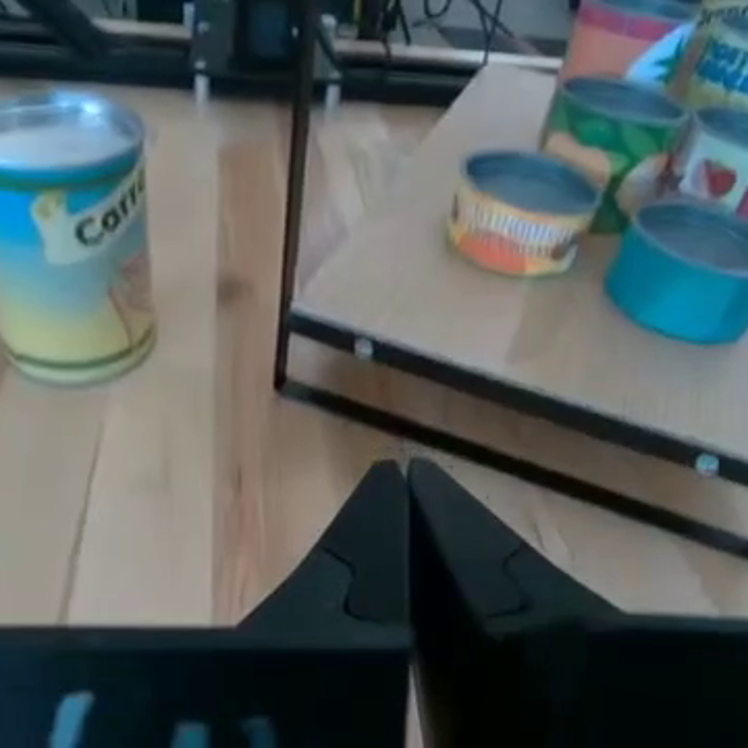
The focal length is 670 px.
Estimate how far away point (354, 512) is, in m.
0.08
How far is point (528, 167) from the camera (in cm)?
31.4
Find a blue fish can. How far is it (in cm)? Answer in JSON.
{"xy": [697, 269], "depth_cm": 26.3}
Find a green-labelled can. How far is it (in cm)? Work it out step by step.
Location: (613, 121)
Endpoints: (545, 125), (661, 175)
Span in pixels = sqrt((661 - 545)^2 + (175 - 125)^2) = 126 px
Real span ≈ 6.2 cm
Depth = focal length * real span / span in pixels = 670 * 6.2 / 126 = 33.0 cm
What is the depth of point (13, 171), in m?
0.22
